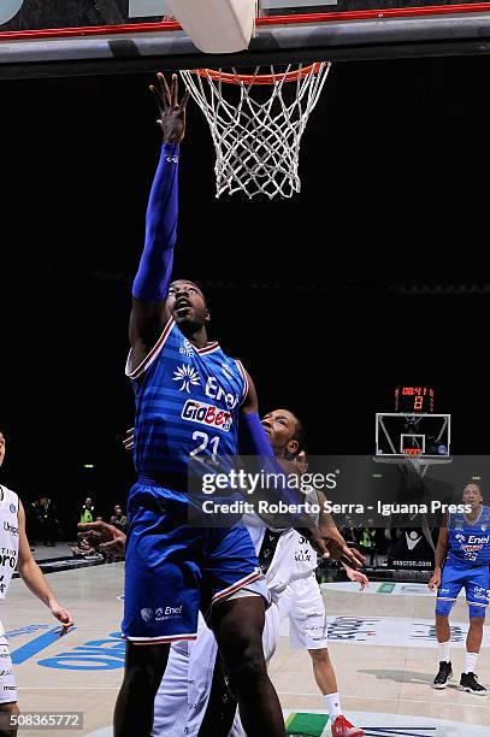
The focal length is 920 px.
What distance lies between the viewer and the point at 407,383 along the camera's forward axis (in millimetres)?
25359

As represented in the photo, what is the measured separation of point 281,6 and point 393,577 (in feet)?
52.7

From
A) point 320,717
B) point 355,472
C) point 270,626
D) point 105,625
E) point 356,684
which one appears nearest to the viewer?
point 270,626

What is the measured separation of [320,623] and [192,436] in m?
3.07

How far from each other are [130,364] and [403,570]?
16.5m

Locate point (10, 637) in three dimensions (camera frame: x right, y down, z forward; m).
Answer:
(-2.30, 2.64, 9.00)

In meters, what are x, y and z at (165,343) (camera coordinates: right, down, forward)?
(-0.28, -0.09, 3.21)

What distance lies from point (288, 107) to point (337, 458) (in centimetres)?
2054

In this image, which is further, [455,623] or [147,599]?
[455,623]

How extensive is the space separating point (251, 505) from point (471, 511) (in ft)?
14.6

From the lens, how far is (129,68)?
3.23 meters

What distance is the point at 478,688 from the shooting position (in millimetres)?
6887

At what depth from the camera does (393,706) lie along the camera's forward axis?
20.4 feet

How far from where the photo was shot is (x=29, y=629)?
960 centimetres

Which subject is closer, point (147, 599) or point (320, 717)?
point (147, 599)

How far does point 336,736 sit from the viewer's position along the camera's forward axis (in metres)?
5.18

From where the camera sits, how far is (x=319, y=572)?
1825 cm

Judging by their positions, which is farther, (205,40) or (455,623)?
(455,623)

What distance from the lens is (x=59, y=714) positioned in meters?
5.64

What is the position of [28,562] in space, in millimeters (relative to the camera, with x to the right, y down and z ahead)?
(-1033, 927, 4371)

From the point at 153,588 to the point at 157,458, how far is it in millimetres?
441

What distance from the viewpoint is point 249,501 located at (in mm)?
3744

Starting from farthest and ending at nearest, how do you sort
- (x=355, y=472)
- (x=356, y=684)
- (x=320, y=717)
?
(x=355, y=472) → (x=356, y=684) → (x=320, y=717)
